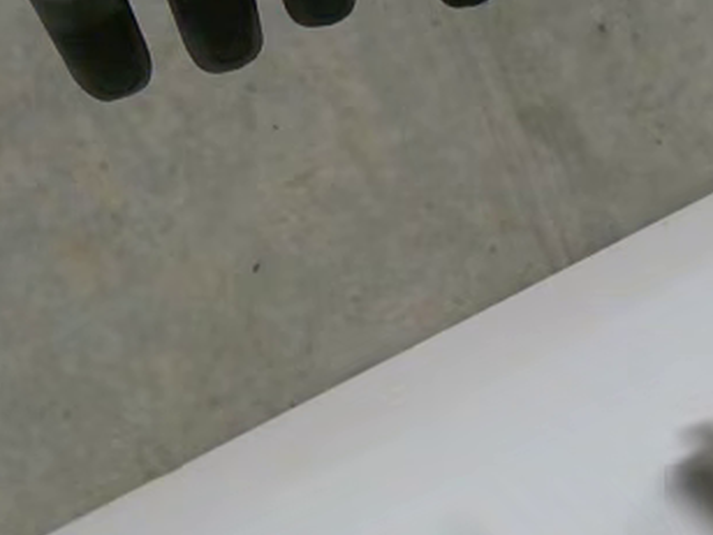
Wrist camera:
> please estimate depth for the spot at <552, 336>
Around 54.2 cm.
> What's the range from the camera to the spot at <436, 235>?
Around 65.9 cm.
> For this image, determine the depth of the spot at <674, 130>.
Around 68.4 cm.
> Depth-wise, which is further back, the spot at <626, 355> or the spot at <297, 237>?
The spot at <297, 237>.
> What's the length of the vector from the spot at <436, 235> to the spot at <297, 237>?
Around 9.9 cm.
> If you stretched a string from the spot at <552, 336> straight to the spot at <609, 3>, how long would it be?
Around 28.0 cm.
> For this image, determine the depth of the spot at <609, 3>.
Around 66.7 cm.
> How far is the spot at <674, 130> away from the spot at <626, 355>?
Around 28.9 cm.
